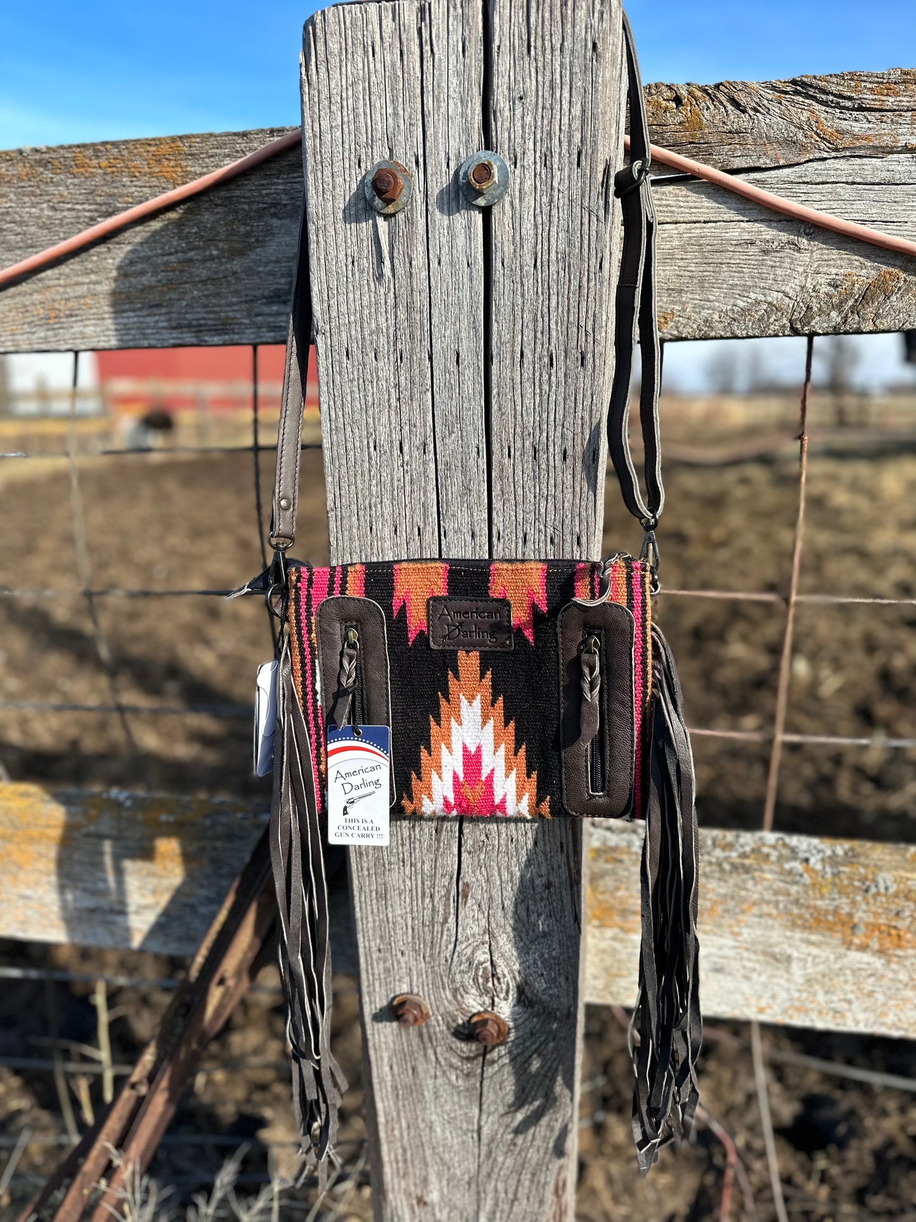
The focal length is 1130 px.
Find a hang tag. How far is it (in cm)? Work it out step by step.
Position in the image: (358, 785)
Edges: (357, 843), (361, 726)
Apparent size = √((361 - 357)² + (843 - 726)²) = 117 px
Actual size ≈ 8.8 cm
Depth = focal length · actual size / apparent size = 1130 · 8.8 / 117 = 85.0 cm
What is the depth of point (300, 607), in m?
0.829
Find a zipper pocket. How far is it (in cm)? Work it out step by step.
Position in the image: (596, 706)
Edges: (594, 604), (599, 817)
Apparent size = √((599 - 594)² + (817 - 604)²) = 213 px
Actual size ≈ 15.4 cm
Depth = focal length · actual size / apparent size = 1130 · 15.4 / 213 = 81.7 cm
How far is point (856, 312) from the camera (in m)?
0.852
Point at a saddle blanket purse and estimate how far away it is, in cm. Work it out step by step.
Position in the image: (492, 710)
Edges: (321, 1163), (629, 34)
Apparent size = √((629 - 321)² + (1163 - 34)²) = 1170 px
Actual size ≈ 86.0 cm
Depth = focal length · actual size / apparent size = 1130 · 86.0 / 1170 = 83.1 cm
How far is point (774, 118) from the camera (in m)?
0.837
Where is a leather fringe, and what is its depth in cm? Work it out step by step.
Position in the image: (303, 924)
Edges: (284, 642), (321, 1181)
Apparent size = √((321 - 284)² + (1181 - 642)²) = 540 px
Actual size ≈ 41.1 cm
Depth = focal length · actual size / apparent size = 1130 · 41.1 / 540 = 86.0 cm
